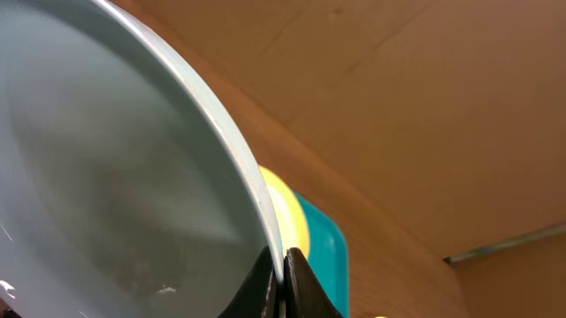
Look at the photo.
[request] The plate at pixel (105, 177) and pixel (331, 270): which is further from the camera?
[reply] pixel (331, 270)
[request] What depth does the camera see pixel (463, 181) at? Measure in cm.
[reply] approx. 69.9 cm
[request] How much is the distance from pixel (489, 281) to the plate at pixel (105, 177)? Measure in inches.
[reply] approx. 39.8 in
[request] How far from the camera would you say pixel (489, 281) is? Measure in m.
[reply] approx. 0.801 m
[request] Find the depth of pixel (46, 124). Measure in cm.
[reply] approx. 11.7 cm
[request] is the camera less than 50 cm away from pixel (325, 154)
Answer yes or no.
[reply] no
